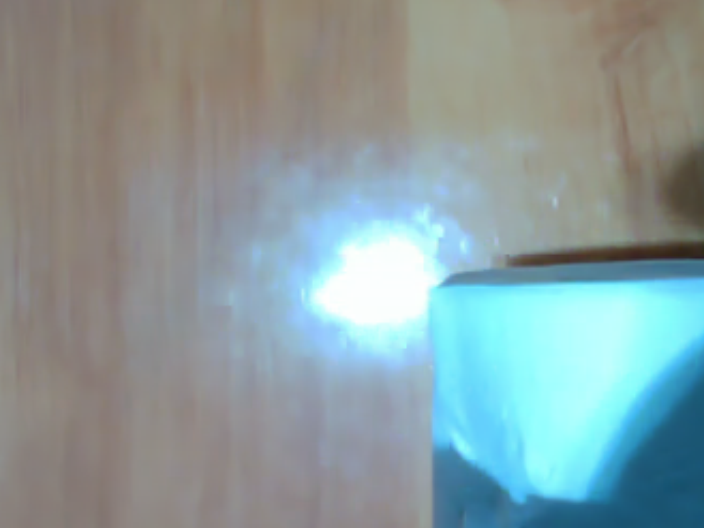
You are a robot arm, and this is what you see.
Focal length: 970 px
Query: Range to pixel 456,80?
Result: 0.316m
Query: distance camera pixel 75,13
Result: 0.337m
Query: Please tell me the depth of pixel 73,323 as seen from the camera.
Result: 0.338m
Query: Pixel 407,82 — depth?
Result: 0.319m
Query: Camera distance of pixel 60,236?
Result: 0.339m
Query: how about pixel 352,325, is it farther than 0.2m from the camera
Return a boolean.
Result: true
